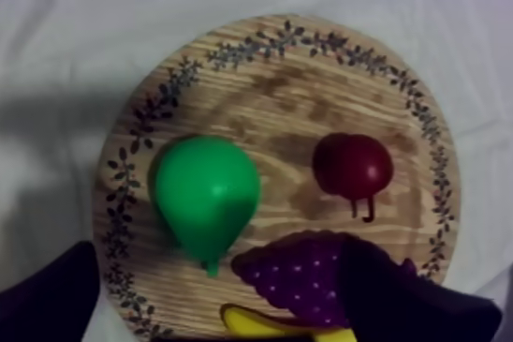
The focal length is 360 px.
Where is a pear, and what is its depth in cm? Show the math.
Position in the image: (206, 198)
Edge pixels: (173, 237), (231, 143)
Size in pixels = sqrt((231 - 173)^2 + (237 - 143)^2) = 110 px
Real size: about 7.2 cm
Depth = focal length * real size / size in pixels = 360 * 7.2 / 110 = 23.6 cm
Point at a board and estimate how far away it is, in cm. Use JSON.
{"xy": [270, 85], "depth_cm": 27.0}
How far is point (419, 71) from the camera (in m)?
0.289
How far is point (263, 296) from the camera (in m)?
0.256
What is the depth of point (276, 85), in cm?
27.1
